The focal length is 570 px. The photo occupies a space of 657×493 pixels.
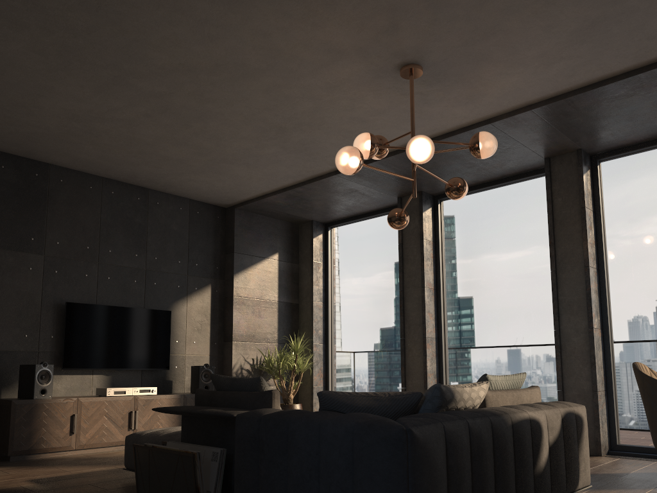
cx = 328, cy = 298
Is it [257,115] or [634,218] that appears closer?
[257,115]

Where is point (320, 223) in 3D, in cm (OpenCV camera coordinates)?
(-12, -111, 840)

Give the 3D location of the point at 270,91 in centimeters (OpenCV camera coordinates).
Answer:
(-47, -168, 461)

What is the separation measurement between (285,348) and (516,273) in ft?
11.1

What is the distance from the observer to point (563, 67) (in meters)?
4.26

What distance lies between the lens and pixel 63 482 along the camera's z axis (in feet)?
13.6

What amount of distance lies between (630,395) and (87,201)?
239 inches

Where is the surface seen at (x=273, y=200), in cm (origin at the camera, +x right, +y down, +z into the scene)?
(-71, -127, 735)

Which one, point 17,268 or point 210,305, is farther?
point 210,305

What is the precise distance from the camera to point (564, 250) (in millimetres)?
5732

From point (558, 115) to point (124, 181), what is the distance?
479 cm

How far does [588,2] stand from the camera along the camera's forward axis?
11.5 ft

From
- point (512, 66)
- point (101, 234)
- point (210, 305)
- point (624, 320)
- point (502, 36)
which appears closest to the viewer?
point (502, 36)

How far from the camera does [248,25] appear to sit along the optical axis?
374cm

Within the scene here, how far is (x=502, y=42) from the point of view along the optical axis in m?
3.93

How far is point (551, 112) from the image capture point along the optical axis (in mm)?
4899

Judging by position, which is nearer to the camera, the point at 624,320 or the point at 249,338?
the point at 624,320

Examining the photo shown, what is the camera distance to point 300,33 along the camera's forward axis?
12.6 ft

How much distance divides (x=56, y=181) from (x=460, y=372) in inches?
199

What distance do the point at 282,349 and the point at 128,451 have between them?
397 centimetres

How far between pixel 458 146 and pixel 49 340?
4.67 meters

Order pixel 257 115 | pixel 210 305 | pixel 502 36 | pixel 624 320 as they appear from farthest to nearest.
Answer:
1. pixel 210 305
2. pixel 624 320
3. pixel 257 115
4. pixel 502 36

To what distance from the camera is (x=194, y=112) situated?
4964mm
